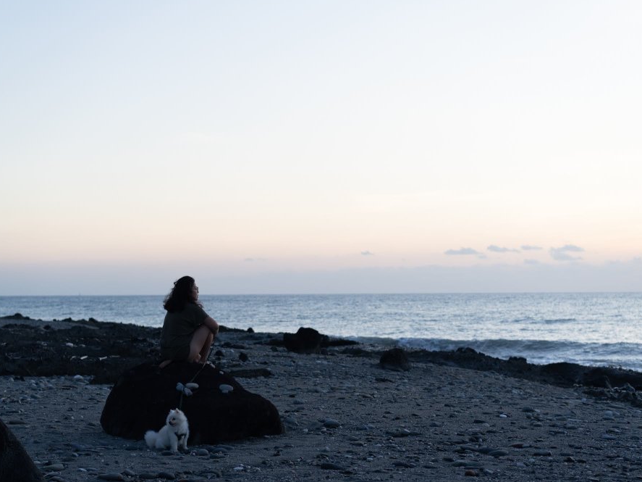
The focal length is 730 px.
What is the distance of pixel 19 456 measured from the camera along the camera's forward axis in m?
5.83

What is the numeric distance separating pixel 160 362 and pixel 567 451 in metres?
5.35

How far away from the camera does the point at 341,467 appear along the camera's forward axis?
779cm

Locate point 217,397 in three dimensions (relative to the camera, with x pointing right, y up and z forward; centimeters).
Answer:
(-132, -200, 932)

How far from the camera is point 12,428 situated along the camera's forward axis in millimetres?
9632

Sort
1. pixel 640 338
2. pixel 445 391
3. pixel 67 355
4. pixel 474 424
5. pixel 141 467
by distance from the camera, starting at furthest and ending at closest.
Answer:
pixel 640 338 > pixel 67 355 > pixel 445 391 > pixel 474 424 > pixel 141 467

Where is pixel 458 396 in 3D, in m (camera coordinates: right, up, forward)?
(2.77, -3.13, 14.85)

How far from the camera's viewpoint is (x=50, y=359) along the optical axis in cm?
1729

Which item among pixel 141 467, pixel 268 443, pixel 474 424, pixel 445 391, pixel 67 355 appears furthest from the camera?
pixel 67 355

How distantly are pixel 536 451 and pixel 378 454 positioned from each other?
6.50 feet

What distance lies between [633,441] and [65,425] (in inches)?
312

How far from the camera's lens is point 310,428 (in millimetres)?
10345

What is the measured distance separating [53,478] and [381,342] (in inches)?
1348

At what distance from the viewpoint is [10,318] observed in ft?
126

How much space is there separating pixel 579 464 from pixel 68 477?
5530 mm

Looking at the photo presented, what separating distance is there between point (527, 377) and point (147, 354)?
34.4 feet

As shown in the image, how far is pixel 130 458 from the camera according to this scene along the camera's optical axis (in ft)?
26.4

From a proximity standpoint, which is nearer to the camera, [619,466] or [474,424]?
[619,466]

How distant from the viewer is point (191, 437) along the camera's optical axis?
896 cm

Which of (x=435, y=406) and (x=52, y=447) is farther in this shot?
(x=435, y=406)

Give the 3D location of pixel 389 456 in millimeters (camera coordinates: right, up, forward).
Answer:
(792, -2507, 8555)

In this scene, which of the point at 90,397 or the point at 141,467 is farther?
the point at 90,397

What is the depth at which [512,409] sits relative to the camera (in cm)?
1313
